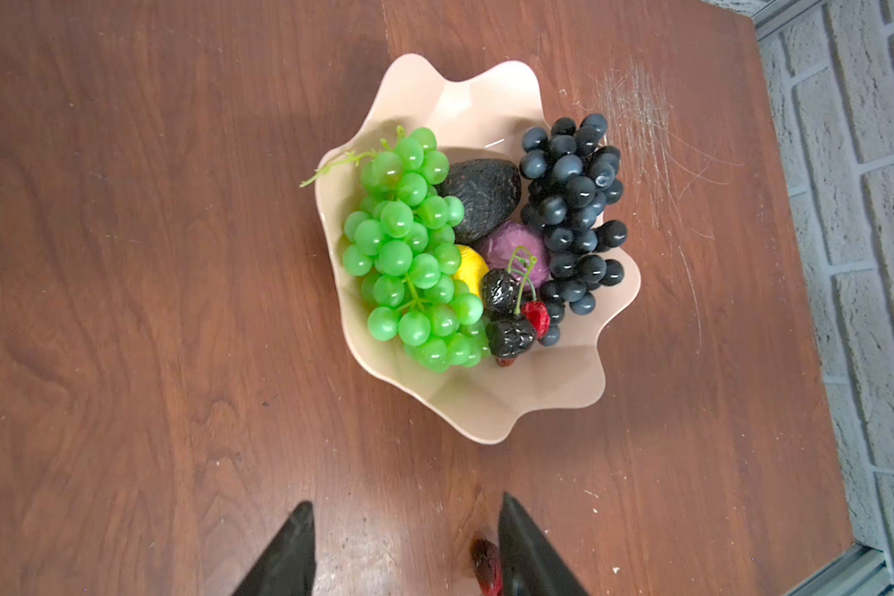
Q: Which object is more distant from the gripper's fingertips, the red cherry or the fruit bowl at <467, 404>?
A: The red cherry.
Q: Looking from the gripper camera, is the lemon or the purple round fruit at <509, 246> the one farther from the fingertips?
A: The purple round fruit.
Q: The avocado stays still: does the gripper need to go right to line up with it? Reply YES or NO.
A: YES.
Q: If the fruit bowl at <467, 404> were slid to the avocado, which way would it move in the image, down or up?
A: Up.
